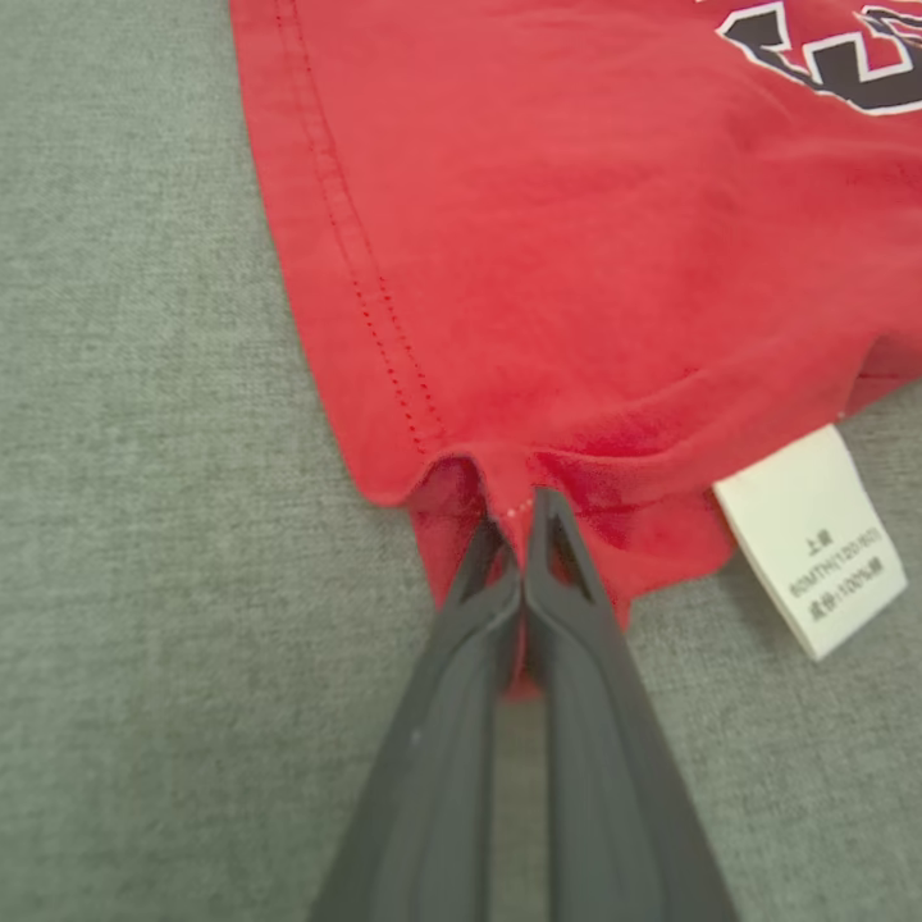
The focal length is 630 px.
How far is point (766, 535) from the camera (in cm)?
10.4
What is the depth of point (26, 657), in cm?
8.4
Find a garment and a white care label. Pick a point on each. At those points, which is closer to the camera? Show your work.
Garment: pixel (662, 219), depth ~ 13.7 cm
White care label: pixel (804, 520), depth ~ 10.7 cm
Comparison: 10.7 < 13.7
Closer to the camera: white care label
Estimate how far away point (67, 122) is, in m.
0.135
